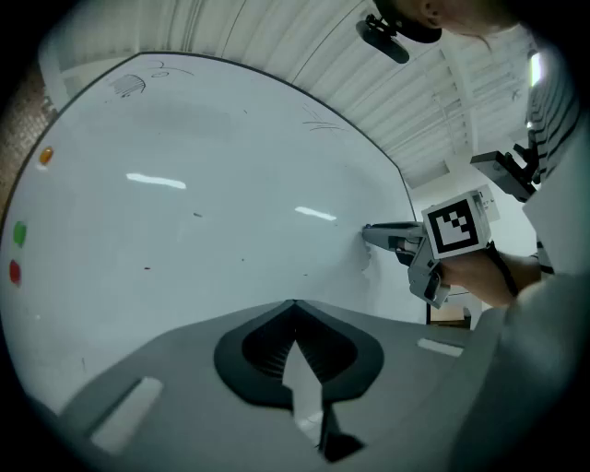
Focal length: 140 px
Operator: From where the camera sits, does pixel 317,260 lie nearer than pixel 273,248? Answer yes or no.
Robot: No
Operator: Depth estimate for pixel 231,252, please. [centimetres]
Robot: Approx. 14.1 cm
Operator: How far off is pixel 325,296 from whoever took this picture in centimetres?
Robot: Approx. 18.7 cm
